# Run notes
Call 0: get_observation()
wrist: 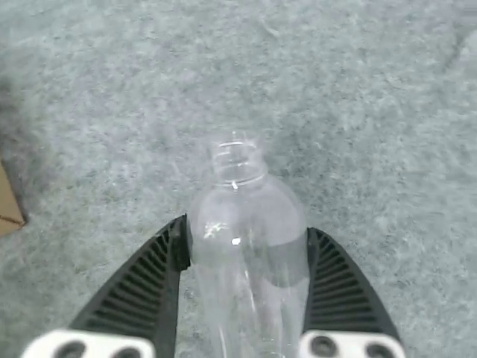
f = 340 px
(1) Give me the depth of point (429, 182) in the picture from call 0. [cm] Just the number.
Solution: 21.9
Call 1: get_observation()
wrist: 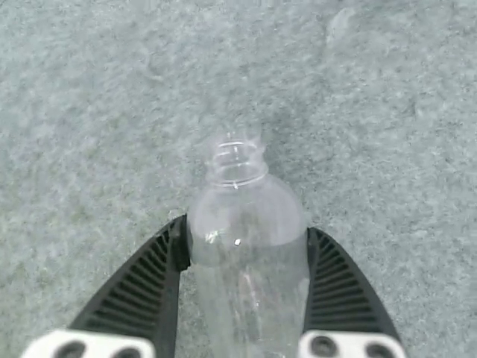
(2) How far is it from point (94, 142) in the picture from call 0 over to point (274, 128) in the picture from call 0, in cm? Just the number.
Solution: 11.9
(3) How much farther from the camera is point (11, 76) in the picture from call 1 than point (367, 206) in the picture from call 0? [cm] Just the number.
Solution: 4.6
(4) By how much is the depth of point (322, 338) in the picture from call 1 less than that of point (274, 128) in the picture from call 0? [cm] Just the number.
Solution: 15.2
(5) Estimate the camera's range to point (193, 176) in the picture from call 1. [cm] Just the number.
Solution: 22.7
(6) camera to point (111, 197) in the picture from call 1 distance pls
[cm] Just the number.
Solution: 23.0
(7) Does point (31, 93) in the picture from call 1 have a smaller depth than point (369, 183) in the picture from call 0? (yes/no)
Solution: no
